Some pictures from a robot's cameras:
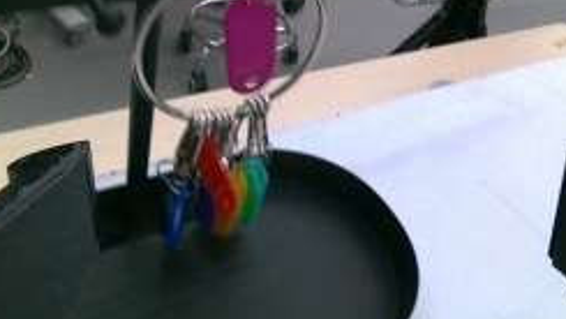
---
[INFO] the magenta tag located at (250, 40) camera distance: 20 centimetres
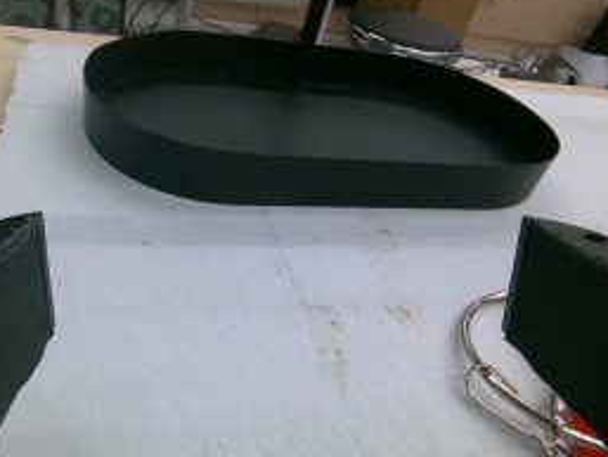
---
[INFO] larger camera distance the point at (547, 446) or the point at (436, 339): the point at (436, 339)
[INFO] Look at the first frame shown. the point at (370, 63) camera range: 55 centimetres
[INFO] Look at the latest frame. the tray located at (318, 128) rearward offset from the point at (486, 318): 10 centimetres
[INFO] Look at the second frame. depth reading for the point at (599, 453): 19 centimetres
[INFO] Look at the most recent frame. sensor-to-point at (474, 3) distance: 226 centimetres
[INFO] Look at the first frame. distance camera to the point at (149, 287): 29 centimetres
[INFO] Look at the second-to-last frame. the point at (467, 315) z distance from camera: 32 centimetres
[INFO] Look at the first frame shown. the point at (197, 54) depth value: 158 centimetres
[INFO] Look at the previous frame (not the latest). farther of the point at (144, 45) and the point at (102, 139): the point at (102, 139)
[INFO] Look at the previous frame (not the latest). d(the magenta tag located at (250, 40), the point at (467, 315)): 23 centimetres
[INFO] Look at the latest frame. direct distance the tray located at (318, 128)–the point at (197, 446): 23 centimetres
